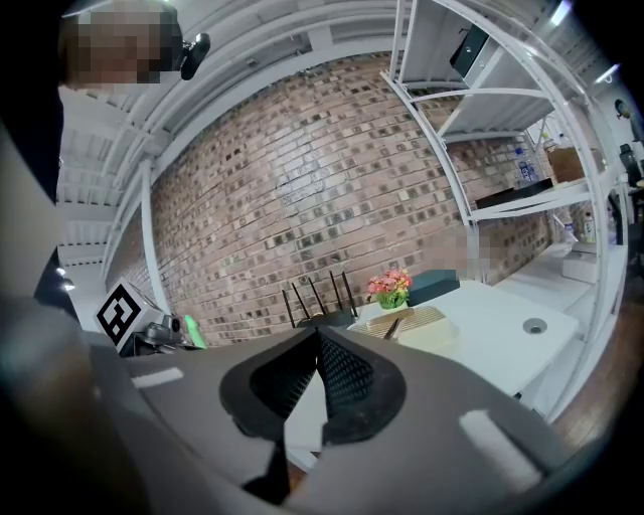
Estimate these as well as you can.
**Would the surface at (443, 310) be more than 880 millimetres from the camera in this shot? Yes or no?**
No.

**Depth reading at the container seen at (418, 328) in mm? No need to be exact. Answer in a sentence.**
The camera depth at the container seen at (418, 328) is 240 millimetres.

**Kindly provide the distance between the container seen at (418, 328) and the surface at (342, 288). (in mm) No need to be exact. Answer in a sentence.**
The real-world distance between the container seen at (418, 328) and the surface at (342, 288) is approximately 496 millimetres.

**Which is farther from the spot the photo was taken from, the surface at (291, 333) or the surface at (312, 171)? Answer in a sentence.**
Given the surface at (291, 333) and the surface at (312, 171), the farther one from the lens is the surface at (312, 171).

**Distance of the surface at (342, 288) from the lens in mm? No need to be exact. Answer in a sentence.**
The image puts the surface at (342, 288) at a depth of 729 millimetres.

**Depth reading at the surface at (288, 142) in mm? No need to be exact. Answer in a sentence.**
In camera coordinates, the surface at (288, 142) has a depth of 723 millimetres.

